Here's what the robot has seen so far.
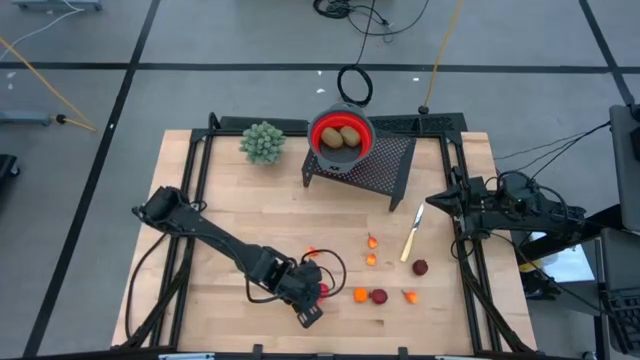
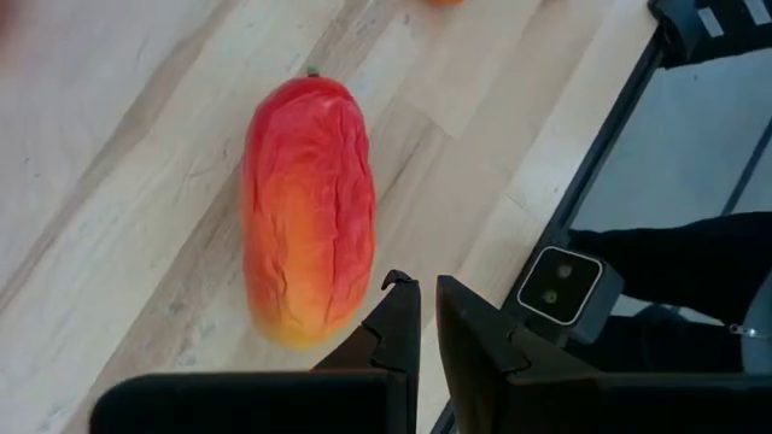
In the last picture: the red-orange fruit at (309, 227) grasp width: 51 mm
